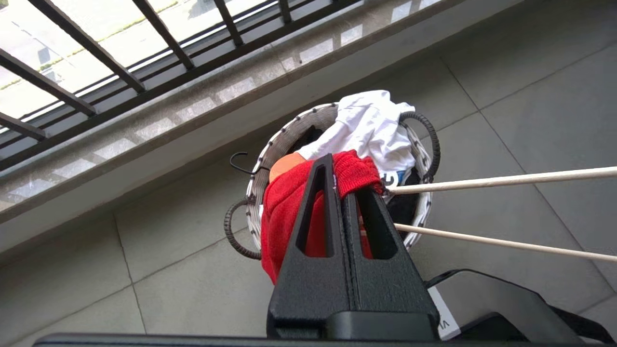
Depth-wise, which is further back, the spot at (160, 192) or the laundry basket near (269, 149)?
the spot at (160, 192)

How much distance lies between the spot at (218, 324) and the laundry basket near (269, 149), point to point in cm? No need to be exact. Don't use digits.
fifty-seven centimetres

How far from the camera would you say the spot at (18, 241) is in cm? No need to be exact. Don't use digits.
ninety-four centimetres

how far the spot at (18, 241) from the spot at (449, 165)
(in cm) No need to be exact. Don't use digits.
one hundred thirty-two centimetres

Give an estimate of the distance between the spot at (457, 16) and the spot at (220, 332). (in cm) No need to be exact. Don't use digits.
one hundred fifteen centimetres

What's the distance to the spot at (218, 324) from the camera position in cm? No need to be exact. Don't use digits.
ninety centimetres

